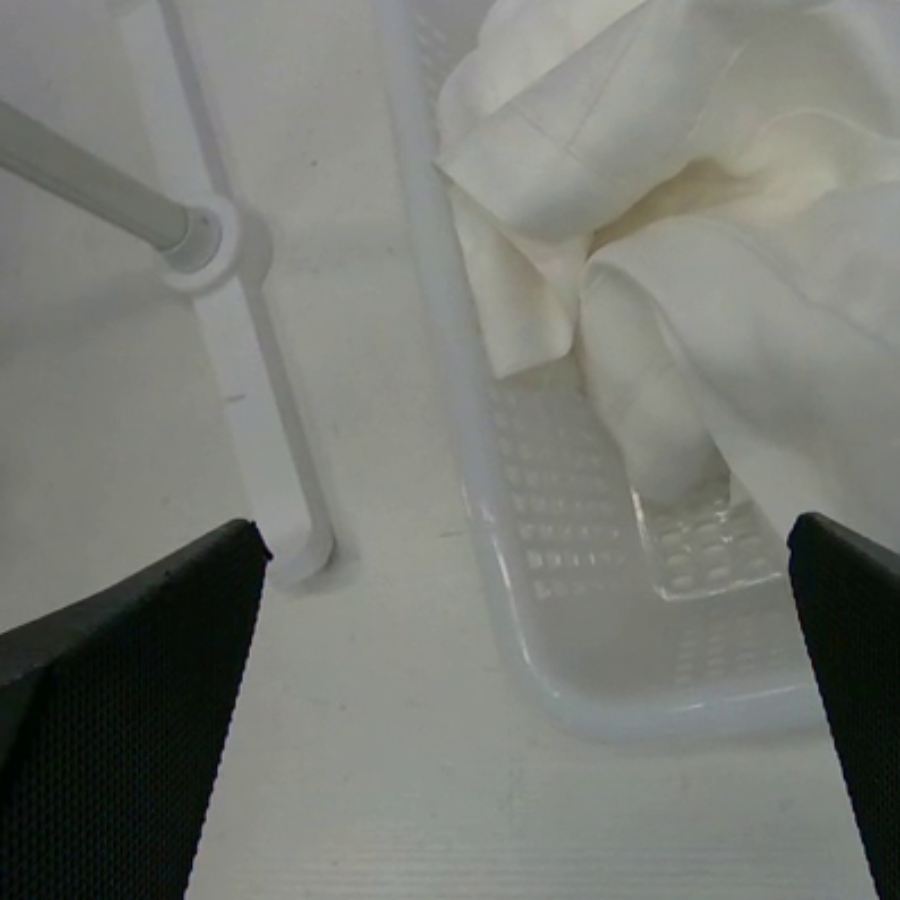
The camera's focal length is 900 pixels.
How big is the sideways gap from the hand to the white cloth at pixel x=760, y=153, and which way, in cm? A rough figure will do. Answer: right 8
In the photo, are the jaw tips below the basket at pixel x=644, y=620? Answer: no
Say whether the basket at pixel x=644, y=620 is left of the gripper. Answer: no
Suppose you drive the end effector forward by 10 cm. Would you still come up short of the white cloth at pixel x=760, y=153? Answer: yes
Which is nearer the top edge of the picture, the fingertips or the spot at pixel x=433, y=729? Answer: the fingertips
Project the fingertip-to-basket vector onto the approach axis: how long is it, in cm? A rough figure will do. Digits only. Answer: 8
